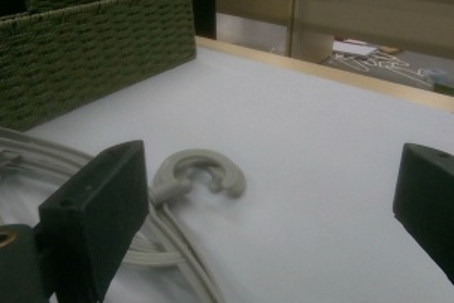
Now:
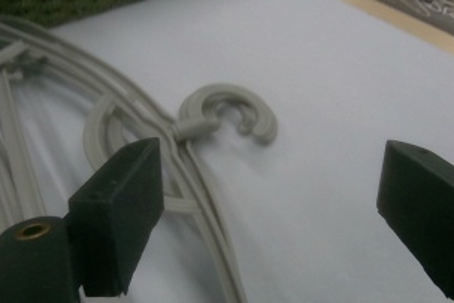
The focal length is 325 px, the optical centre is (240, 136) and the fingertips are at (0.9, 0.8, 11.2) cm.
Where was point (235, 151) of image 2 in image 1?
[210, 208]
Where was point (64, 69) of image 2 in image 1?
[40, 163]
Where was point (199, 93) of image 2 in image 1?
[169, 160]
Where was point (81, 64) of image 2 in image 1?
[56, 155]
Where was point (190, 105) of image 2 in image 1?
[162, 171]
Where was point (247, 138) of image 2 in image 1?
[219, 194]
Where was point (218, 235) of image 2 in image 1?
[205, 280]
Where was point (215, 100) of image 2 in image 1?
[185, 166]
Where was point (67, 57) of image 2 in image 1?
[43, 150]
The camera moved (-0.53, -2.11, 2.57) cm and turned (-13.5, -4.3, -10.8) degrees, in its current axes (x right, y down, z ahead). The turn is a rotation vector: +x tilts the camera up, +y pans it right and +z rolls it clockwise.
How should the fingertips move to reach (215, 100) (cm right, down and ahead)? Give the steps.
In image 1: (185, 166)
Lens distortion: small
Without the rotation = (185, 166) rotated by (13.5, 4.3, 10.8) degrees = (212, 81)
Parallax in y = 81 - 100 = -19 px
Pixels from centre = 81 - 136 = -55 px
Depth = (focal length · move down - pixels from centre · move ahead) / parallax = (325 · (-2.11) - (-55) · 2.57) / (-19) = (-685.75 - (-141.35)) / (-19) = -544.4 / (-19) = 28.7 cm
Right of the camera = (x - centre x) · depth / focal length = (215 - 240) · 28.7 / 325 = -2.2 cm
Down from the camera = (y - centre y) · depth / focal length = (100 - 136) · 28.7 / 325 = -3.2 cm
Offset = (right, down, depth) - fingertips = (-2.2, -3.2, 28.7) - (0.9, 0.8, 11.2) = (-3.1, -4.0, 17.5) cm
Between the fingers? no
